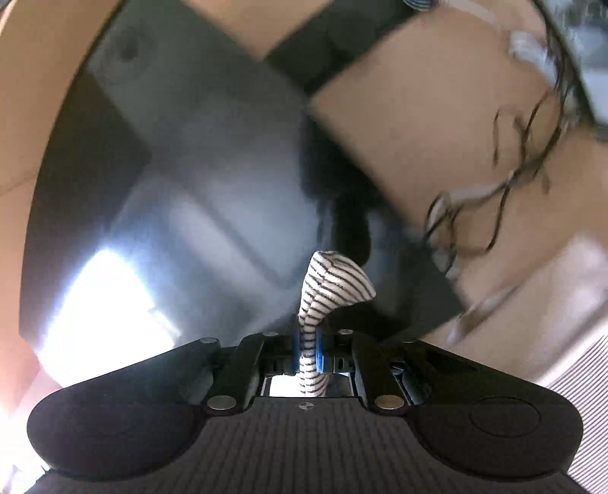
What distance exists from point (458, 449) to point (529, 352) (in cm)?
19.9

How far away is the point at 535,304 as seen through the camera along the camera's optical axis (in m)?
0.19

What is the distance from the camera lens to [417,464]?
4.0cm

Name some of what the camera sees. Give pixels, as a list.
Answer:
- striped garment [334, 281]

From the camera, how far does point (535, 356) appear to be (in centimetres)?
15.7

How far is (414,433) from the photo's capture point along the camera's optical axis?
0.05 meters

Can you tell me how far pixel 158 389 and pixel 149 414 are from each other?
1.1 cm

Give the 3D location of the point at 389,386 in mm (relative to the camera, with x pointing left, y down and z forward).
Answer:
(-22, 35, 65)

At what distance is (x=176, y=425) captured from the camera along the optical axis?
50 millimetres

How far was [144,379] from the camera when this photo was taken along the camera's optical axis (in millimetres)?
63

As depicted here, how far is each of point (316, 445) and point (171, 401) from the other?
37 millimetres

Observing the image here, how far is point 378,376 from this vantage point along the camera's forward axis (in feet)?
0.23

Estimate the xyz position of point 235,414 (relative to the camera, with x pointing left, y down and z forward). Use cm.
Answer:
(1.6, 3.8, 5.7)

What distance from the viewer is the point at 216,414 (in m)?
0.06
